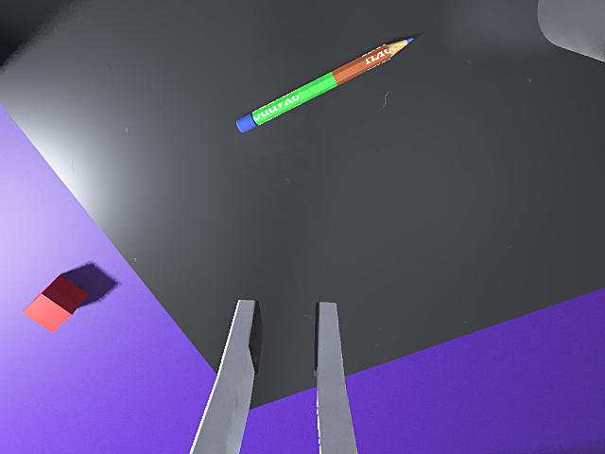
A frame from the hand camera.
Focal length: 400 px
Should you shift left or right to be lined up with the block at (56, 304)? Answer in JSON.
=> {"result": "left"}
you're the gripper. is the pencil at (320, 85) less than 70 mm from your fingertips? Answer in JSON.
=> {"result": false}
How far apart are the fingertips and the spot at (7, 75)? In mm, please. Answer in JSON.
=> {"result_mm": 232}
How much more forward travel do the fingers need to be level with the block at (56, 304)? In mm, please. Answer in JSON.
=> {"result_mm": 80}
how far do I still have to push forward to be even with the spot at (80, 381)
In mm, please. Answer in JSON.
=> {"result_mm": 70}
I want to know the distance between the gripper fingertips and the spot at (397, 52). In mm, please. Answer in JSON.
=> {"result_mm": 175}
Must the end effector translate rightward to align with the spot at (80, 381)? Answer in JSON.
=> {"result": false}
